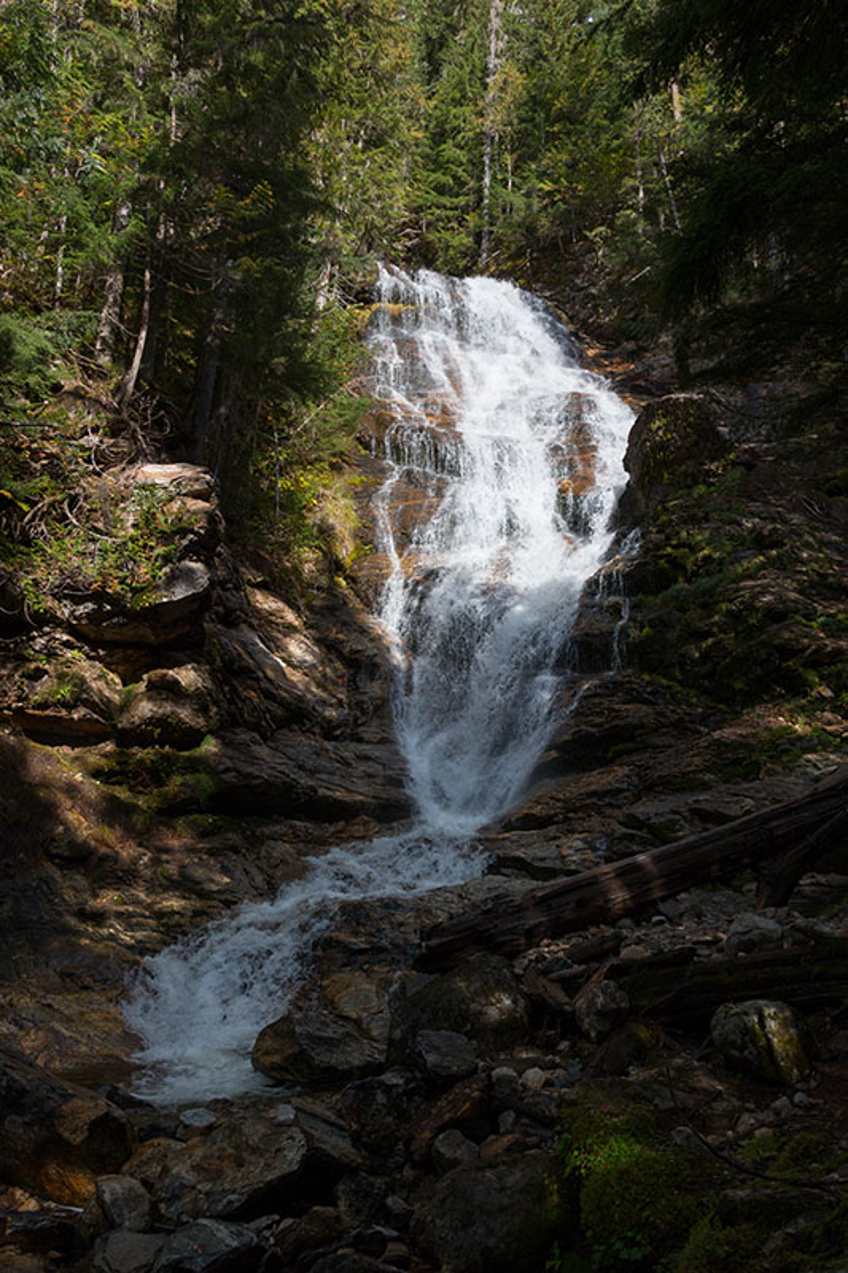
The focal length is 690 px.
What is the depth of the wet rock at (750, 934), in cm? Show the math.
Opposite edges: (726, 933), (783, 933)
Physical size ≈ 33.9 cm
Size in the image = 783 - 726 = 57 px
Distance from the camera = focal length * physical size / size in the image = 690 * 33.9 / 57 = 410.4 cm
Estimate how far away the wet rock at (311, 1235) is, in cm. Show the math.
Opposite edges: (262, 1266), (343, 1216)
Physical size ≈ 41.5 cm
Size in the image = sqrt((343 - 262)^2 + (1266 - 1216)^2) = 95 px
Distance from the camera = focal length * physical size / size in the image = 690 * 41.5 / 95 = 301.4 cm
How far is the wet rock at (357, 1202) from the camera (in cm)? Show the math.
Opposite edges: (360, 1171), (360, 1227)
Physical size ≈ 25.9 cm
Size in the image = 1227 - 1171 = 56 px
Distance from the camera = focal length * physical size / size in the image = 690 * 25.9 / 56 = 319.1 cm
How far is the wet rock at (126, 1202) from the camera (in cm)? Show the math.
Opposite edges: (122, 1174), (122, 1230)
Physical size ≈ 27.3 cm
Size in the image = 1230 - 1174 = 56 px
Distance from the camera = focal length * physical size / size in the image = 690 * 27.3 / 56 = 336.4 cm
